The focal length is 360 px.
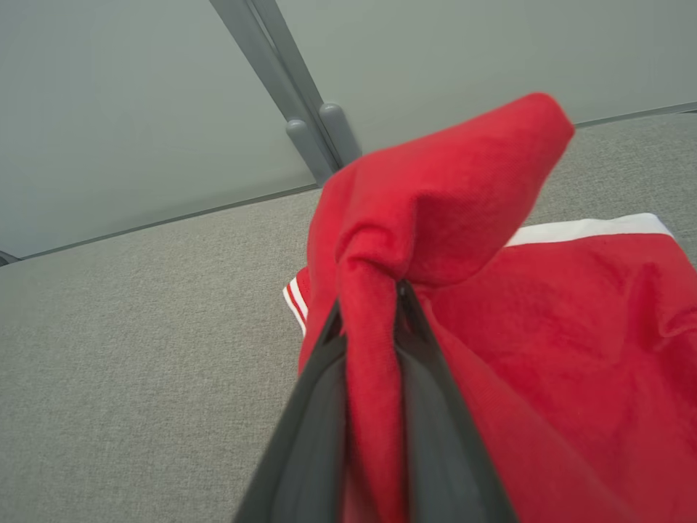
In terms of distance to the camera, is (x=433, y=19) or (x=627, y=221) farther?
(x=433, y=19)

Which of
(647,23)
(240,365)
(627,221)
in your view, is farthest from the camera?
(647,23)

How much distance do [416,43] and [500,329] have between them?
1.439 ft

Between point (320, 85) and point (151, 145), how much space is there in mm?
323

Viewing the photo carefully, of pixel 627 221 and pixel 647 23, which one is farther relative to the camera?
pixel 647 23

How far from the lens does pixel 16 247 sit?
91.6 cm

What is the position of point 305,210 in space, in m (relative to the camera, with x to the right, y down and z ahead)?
(-0.038, -0.047, 0.328)

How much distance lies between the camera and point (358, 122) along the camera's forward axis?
1.952 feet

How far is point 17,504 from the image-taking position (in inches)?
10.92

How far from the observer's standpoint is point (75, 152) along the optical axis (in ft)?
2.106

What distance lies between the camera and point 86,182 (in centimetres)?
71.2

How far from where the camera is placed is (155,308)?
32.1cm

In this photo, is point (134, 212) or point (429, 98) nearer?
point (429, 98)

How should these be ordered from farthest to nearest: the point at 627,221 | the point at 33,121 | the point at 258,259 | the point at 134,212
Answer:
the point at 134,212 → the point at 33,121 → the point at 258,259 → the point at 627,221

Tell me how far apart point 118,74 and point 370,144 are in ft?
1.292

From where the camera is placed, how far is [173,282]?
12.99 inches

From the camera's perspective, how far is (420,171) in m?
0.088

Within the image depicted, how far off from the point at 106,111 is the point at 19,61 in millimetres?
117

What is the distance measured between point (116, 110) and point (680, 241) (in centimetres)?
70.9

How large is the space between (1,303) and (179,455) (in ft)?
1.133

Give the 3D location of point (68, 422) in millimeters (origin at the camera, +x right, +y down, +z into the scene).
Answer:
(-229, 132, 294)

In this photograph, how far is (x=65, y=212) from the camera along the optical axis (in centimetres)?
79.6

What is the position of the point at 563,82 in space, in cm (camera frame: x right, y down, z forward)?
(32.0, -26.6, 50.9)
